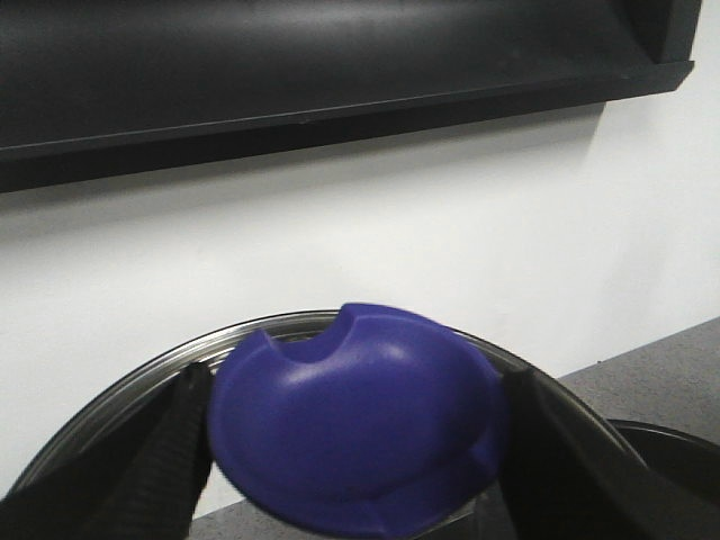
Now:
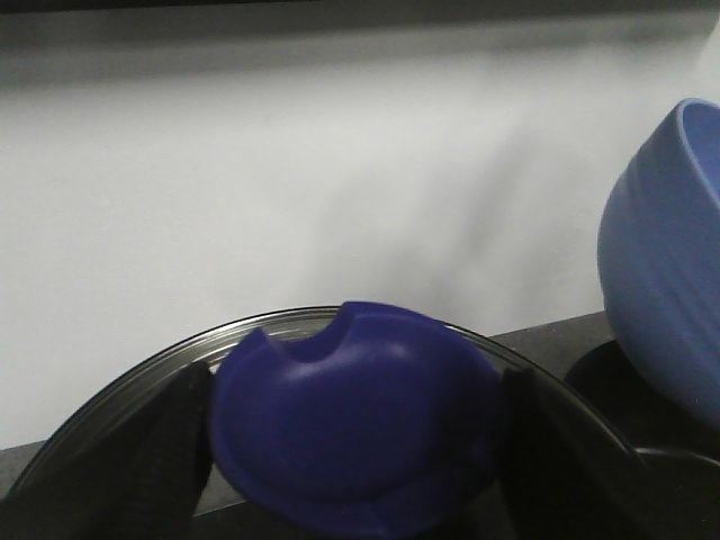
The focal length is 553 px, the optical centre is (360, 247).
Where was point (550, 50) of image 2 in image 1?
[454, 161]
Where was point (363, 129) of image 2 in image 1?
[292, 246]
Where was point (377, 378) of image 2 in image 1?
moved
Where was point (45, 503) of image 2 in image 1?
on the gripper
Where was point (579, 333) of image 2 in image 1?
hidden
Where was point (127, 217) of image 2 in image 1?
[65, 354]
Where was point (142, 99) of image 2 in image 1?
[76, 244]
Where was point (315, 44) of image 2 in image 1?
[239, 178]
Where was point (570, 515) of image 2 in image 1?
on the gripper
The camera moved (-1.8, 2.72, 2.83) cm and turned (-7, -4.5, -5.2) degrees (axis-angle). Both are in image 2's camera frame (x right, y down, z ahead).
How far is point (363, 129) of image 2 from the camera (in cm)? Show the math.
Same point in image 1: (292, 246)
Lens distortion: small
Without the rotation = (292, 246) rotated by (7, 4.5, 5.2) degrees = (339, 174)
Parallax in y = 174 − 129 = 45 px
Pixels from centre = 174 − 247 = -73 px
Depth = (focal length × move down − pixels from centre × move ahead) / parallax = (553 × 2.72 − (-73) × 2.83) / 45 = (1504.16 − (-206.59)) / 45 = 1710.75 / 45 = 38.0 cm
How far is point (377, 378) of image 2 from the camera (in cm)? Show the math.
Same point in image 1: it moved, so can't triangulate
Depth by eye ≈ 12.5 cm
